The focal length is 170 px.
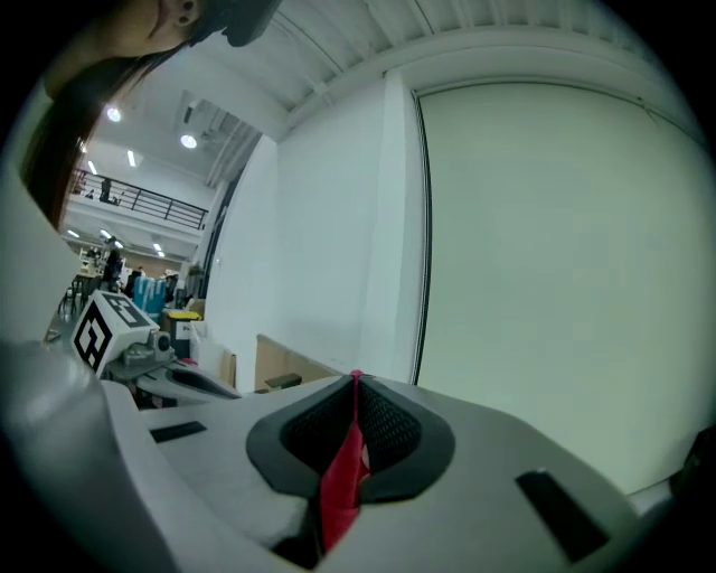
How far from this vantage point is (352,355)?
47.1 centimetres

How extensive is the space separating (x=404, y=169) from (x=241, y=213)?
1766 millimetres

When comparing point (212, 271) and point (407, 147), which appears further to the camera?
point (212, 271)

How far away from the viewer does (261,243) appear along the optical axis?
973mm

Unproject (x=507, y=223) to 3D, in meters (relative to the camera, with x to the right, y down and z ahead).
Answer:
(0.506, -0.225, 0.441)

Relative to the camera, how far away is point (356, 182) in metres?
0.602

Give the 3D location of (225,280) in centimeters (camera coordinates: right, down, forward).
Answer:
(-123.2, -8.3, 132.1)

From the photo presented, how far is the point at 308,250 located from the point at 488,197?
0.736 m

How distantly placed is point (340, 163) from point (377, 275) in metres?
0.626

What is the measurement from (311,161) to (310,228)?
1.739 ft

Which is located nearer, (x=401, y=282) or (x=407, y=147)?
(x=401, y=282)

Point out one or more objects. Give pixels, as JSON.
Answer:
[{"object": "red towel", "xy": [341, 481]}]

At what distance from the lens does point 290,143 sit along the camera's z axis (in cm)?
117.3

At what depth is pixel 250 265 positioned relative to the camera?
1.013 m

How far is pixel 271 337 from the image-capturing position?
0.726 m

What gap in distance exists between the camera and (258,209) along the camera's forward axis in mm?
1149

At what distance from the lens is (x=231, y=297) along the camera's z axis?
3.756 ft

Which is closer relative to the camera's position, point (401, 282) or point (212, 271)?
point (401, 282)
